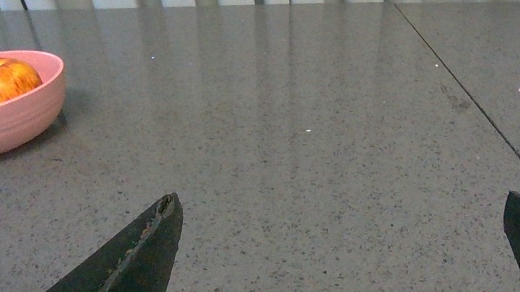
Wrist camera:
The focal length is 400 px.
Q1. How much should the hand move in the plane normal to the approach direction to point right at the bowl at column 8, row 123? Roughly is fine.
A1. It's 9in left and 4in down.

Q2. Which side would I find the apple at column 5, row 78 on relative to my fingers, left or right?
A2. Should be left.

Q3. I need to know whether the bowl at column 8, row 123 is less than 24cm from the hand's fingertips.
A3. No

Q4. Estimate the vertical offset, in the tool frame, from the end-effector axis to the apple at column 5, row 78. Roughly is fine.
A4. It's 3in down in the gripper's frame.

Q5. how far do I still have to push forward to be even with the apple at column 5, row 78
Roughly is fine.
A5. Approx. 9in.

